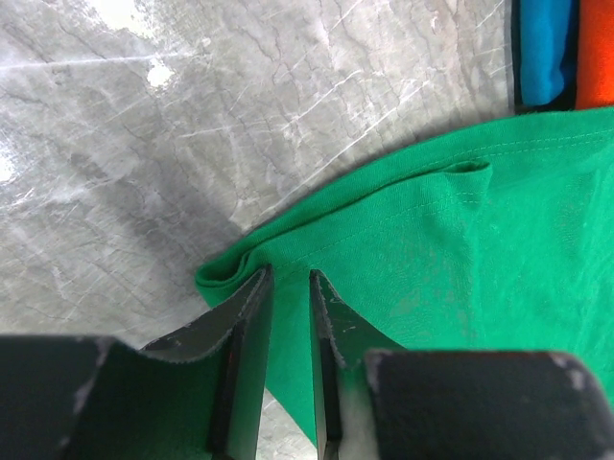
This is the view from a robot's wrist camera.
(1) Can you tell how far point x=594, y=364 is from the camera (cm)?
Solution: 36.4
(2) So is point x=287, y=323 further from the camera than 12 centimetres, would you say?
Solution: yes
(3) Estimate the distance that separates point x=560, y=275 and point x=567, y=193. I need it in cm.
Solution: 6.6
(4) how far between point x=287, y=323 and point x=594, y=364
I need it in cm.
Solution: 36.1
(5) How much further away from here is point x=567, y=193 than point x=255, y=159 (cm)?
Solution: 9.4
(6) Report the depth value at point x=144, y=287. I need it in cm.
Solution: 13.4
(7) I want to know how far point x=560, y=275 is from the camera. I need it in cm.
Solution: 26.2
